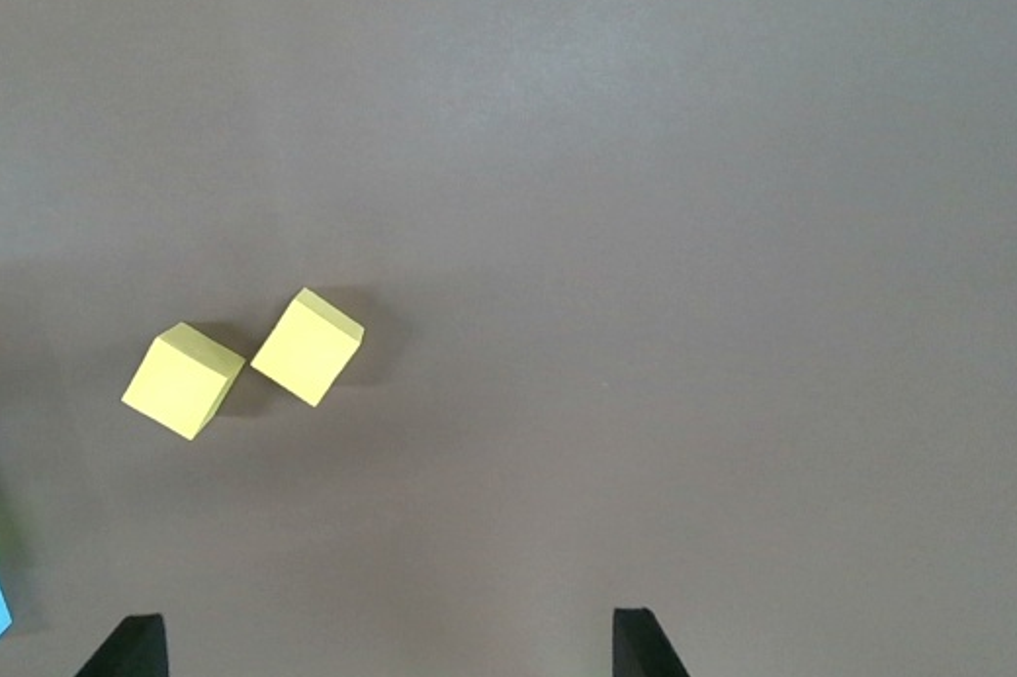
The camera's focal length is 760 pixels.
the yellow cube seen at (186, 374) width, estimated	6.6 centimetres
